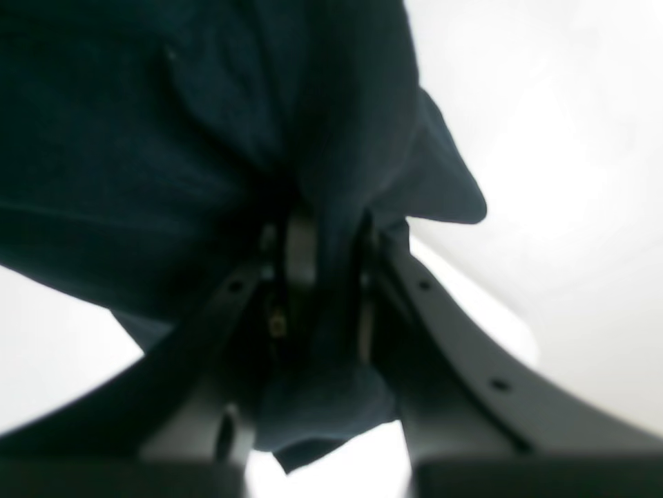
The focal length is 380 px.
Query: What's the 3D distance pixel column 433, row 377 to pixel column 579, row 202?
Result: 54.2cm
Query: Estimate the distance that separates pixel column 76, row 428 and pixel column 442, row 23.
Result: 47.7cm
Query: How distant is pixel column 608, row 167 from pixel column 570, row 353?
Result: 42.4cm
